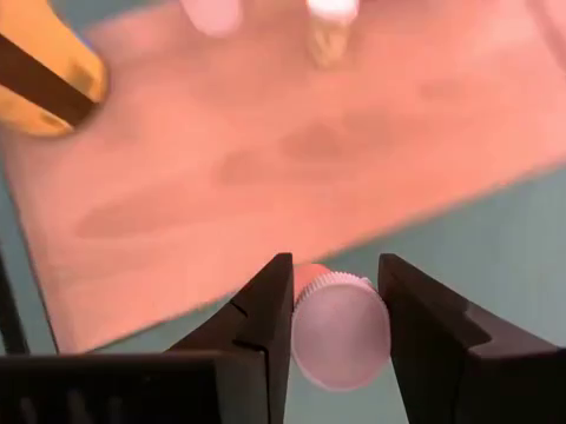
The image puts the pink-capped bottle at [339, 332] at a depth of 9.2 centimetres.
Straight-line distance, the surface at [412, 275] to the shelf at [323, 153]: 15.5 centimetres.
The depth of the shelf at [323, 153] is 23.6 centimetres.
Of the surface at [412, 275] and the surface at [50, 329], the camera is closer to the surface at [412, 275].
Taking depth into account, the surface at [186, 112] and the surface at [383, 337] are 19.8 centimetres apart.
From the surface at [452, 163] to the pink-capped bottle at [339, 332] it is 17.4 centimetres.
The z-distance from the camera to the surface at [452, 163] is 22.9 centimetres.
